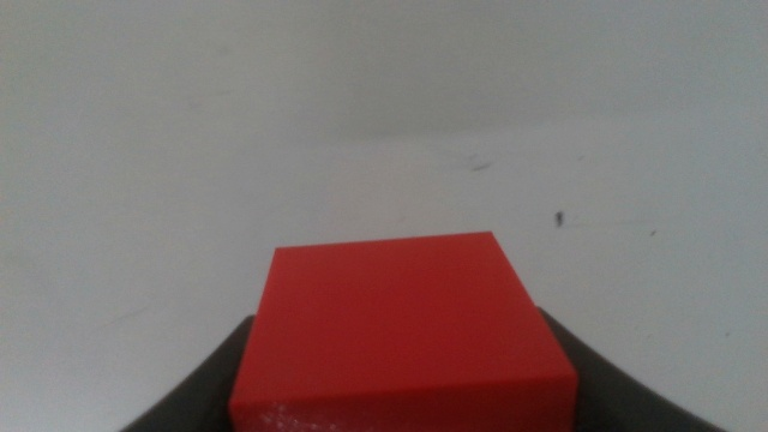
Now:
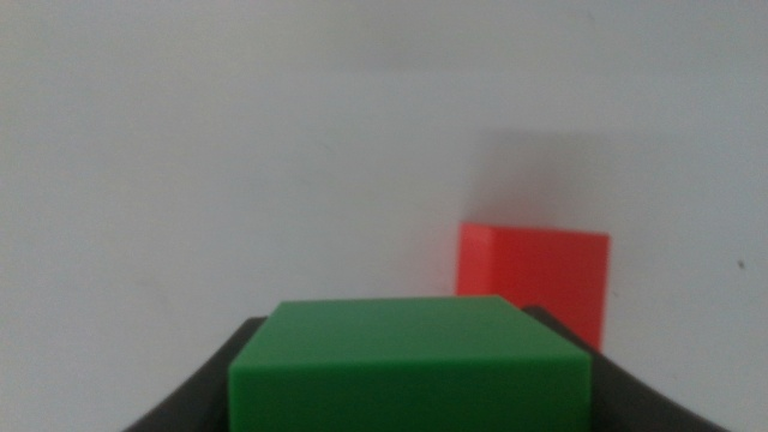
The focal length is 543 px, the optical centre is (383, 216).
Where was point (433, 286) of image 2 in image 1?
[405, 233]
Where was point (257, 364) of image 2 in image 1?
on the gripper
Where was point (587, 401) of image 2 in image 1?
on the gripper
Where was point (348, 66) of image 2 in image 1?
out of view
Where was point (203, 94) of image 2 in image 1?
out of view
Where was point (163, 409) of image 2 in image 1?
on the gripper
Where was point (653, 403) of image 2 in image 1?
on the gripper
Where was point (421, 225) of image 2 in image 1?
[384, 152]
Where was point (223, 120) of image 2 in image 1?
[76, 20]
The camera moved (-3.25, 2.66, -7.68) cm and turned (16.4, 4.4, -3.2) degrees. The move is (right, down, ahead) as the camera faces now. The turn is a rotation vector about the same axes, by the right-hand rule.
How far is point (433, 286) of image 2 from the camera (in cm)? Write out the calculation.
In image 1: (405, 233)
Lens distortion: small
With the camera's turn undone = (405, 233) rotated by (-16.4, -4.4, 3.2) degrees = (358, 395)
Shift in y = 395 - 286 = 109 px
Pixels from centre = 395 - 216 = 179 px
Depth = (focal length * move down - pixels from centre * move ahead) / shift = (543 * 2.66 - 179 * (-7.68)) / 109 = (1444.38 - (-1374.72)) / 109 = 2819.1 / 109 = 25.9 cm
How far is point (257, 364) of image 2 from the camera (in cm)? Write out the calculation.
In image 1: it moves with the camera, so can't triangulate
Estimated depth ~ 8.1 cm
